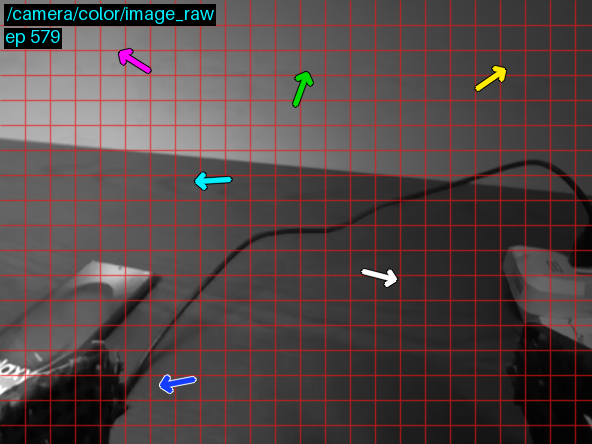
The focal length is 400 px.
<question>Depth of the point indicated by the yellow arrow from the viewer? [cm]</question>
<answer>approximately 48.5 cm</answer>
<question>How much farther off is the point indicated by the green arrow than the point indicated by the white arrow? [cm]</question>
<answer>approximately 15.7 cm</answer>
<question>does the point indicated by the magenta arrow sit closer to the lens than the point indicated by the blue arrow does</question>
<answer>no</answer>
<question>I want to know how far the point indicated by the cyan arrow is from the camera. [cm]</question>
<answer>approximately 57.6 cm</answer>
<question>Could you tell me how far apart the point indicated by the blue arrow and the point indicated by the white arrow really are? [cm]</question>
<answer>approximately 22.5 cm</answer>
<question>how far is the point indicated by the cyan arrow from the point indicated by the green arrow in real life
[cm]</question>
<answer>approximately 21.4 cm</answer>
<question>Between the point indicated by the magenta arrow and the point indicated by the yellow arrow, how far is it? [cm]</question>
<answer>approximately 53.4 cm</answer>
